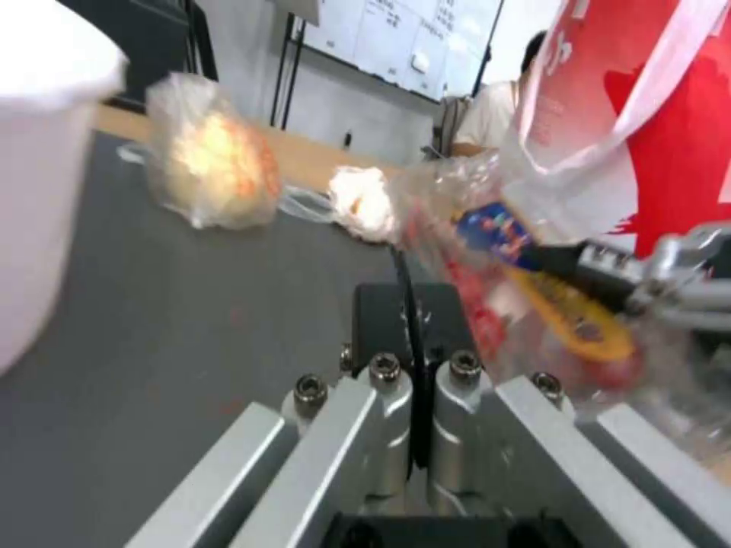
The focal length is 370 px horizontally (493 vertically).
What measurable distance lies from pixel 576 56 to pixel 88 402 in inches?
15.81

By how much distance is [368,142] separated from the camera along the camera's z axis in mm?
3162

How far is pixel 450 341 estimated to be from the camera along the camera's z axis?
4.21 inches

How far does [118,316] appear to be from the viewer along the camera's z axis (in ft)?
0.594

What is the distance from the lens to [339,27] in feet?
8.379

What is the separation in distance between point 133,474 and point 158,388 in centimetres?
3.4

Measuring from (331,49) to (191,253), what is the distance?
2608 millimetres

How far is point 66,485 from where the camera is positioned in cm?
12.1

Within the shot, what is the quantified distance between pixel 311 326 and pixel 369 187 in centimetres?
15.6

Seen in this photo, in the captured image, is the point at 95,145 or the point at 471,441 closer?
the point at 471,441

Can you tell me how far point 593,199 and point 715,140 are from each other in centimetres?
8.2

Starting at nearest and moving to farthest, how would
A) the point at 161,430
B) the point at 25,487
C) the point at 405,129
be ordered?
the point at 25,487, the point at 161,430, the point at 405,129

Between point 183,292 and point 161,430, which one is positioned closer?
point 161,430

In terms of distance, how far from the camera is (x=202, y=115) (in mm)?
265

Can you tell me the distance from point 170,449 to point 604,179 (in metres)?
0.353

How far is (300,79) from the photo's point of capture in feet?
8.996

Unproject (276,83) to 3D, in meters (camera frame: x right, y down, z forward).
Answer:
(-0.641, -1.041, 2.661)

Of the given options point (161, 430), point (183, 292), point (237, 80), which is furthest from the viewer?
point (237, 80)

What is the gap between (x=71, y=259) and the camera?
19.9cm

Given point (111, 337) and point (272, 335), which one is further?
point (272, 335)

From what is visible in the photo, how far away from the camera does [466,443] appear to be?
0.092 metres

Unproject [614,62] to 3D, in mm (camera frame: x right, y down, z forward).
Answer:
(207, -132, 304)

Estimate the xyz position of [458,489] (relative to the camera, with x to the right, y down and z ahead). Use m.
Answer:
(0.025, 0.043, 0.097)
